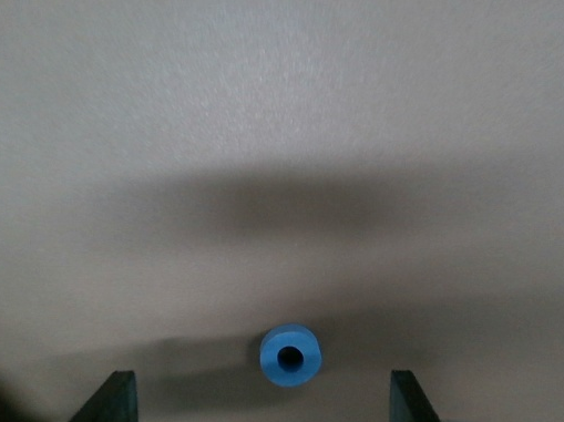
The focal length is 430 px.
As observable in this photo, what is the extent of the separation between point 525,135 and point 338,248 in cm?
8.8

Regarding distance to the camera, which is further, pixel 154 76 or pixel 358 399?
pixel 358 399

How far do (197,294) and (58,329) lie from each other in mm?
60

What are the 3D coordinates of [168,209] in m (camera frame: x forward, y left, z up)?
(0.171, 0.045, 0.000)

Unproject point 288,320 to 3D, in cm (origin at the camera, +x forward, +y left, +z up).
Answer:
(18.0, -0.3, -4.6)

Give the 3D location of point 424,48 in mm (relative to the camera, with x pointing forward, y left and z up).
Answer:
(163, -55, 62)

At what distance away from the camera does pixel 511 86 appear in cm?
16.6

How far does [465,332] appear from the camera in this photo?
18.2cm

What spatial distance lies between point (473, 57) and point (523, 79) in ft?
0.07

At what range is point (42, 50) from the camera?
0.16 metres

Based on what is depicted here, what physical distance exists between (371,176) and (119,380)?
0.382ft

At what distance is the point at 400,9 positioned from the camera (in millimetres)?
161

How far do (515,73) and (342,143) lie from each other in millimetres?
73

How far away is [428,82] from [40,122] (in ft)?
0.49

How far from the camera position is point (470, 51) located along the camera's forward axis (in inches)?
6.45

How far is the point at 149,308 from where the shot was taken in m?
0.18

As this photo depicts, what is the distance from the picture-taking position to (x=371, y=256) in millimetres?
176

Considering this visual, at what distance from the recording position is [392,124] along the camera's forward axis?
168 millimetres

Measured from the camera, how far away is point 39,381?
18.1cm
